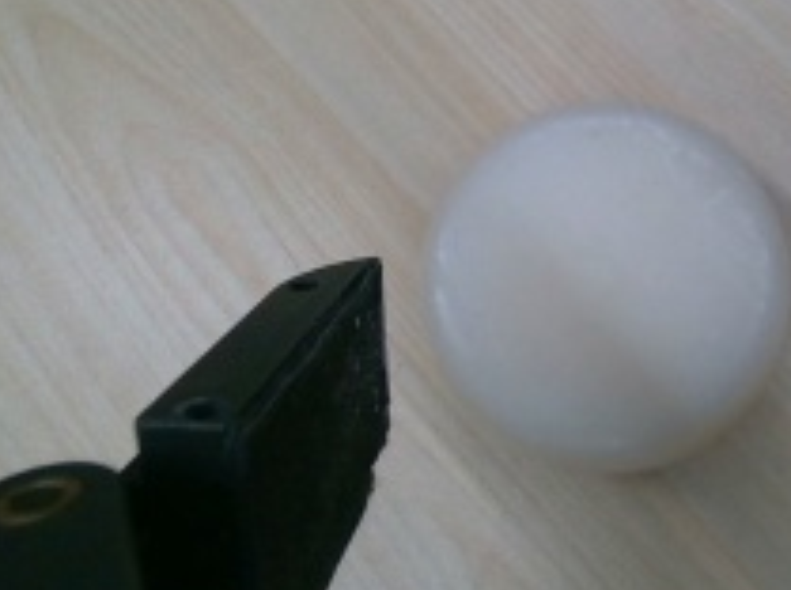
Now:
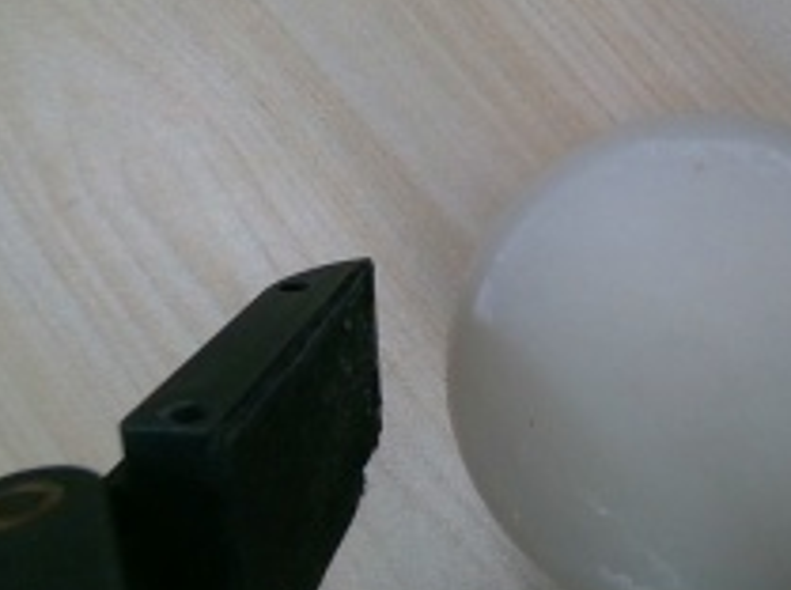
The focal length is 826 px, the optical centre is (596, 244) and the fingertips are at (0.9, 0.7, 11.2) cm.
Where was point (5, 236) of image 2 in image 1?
[72, 236]
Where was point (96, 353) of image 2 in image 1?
[145, 326]
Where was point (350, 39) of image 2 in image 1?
[344, 78]
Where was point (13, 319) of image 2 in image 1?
[76, 300]
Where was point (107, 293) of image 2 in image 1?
[154, 278]
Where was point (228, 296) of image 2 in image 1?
[251, 277]
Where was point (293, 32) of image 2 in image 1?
[300, 73]
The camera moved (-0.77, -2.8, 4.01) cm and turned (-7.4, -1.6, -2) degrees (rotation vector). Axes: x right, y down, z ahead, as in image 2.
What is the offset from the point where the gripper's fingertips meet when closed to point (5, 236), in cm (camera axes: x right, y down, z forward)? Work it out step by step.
Same point in image 1: (72, 236)
Lens distortion: small
With the camera's turn undone = (72, 236) rotated by (7.4, 1.6, 2) degrees = (101, 112)
Disparity in y = 112 − 236 = -124 px
Pixels from centre = 112 − 244 = -132 px
Depth = (focal length × move down − pixels from centre × move ahead) ÷ disparity = (826 × (-2.8) − (-132) × 4.01) ÷ (-124) = (-2312.8 − (-529.32)) ÷ (-124) = -1783.48 ÷ (-124) = 14.4 cm
Right of the camera = (x − centre x) × depth ÷ focal length = (5 − 596) × 14.4 ÷ 826 = -10.3 cm
Down from the camera = (y − centre y) × depth ÷ focal length = (236 − 244) × 14.4 ÷ 826 = -0.1 cm
From the fingertips = (right, down, depth) − fingertips = (-10.3, -0.1, 14.4) − (0.9, 0.7, 11.2) = (-11.2, -0.8, 3.2) cm
Is that point where the fingertips would close? no
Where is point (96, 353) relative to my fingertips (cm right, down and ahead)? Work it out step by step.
Same point in image 1: (145, 326)
Lens distortion: small
With the camera's turn undone = (145, 326) rotated by (7.4, 1.6, 2) degrees = (175, 204)
Disparity in y = 204 − 353 = -149 px
Pixels from centre = 204 − 244 = -40 px
Depth = (focal length × move down − pixels from centre × move ahead) ÷ disparity = (826 × (-2.8) − (-40) × 4.01) ÷ (-149) = (-2312.8 − (-160.4)) ÷ (-149) = -2152.4 ÷ (-149) = 14.4 cm
Right of the camera = (x − centre x) × depth ÷ focal length = (96 − 596) × 14.4 ÷ 826 = -8.7 cm
Down from the camera = (y − centre y) × depth ÷ focal length = (353 − 244) × 14.4 ÷ 826 = 1.9 cm
From the fingertips = (right, down, depth) − fingertips = (-8.7, 1.9, 14.4) − (0.9, 0.7, 11.2) = (-9.6, 1.2, 3.2) cm
Is that point where the fingertips would close? no
